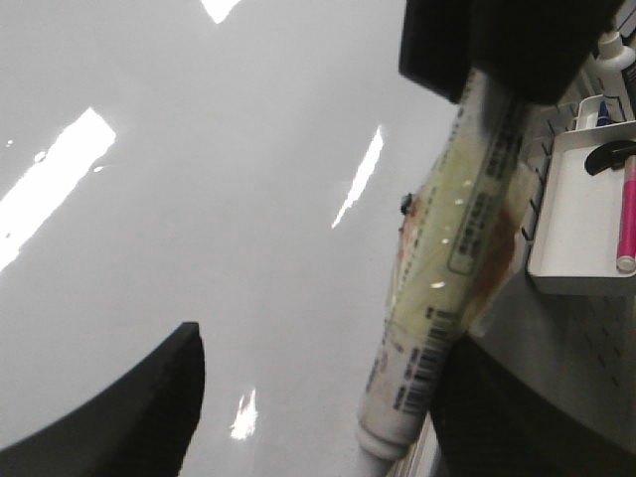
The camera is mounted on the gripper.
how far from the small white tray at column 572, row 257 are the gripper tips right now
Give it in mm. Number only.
396
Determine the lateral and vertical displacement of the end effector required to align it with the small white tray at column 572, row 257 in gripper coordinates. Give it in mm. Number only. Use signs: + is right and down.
[231, 115]
